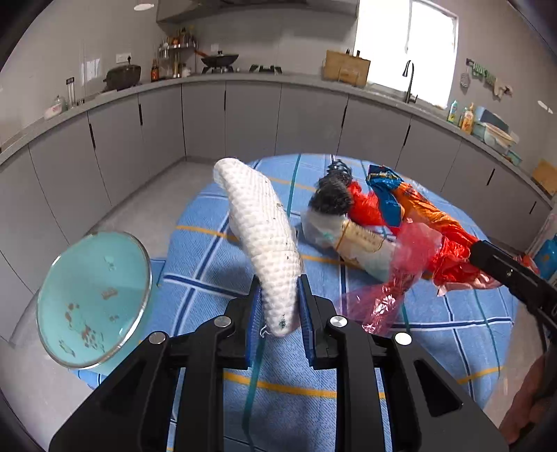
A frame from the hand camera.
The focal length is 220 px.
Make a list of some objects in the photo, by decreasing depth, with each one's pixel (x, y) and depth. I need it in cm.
1. wooden cutting board: [347, 68], 128.4 cm
2. black cooking pot: [220, 60], 125.3 cm
3. black mesh scrubber: [332, 196], 22.5 cm
4. clear plastic packet: [368, 249], 22.4 cm
5. orange plastic wrapper: [416, 207], 15.1 cm

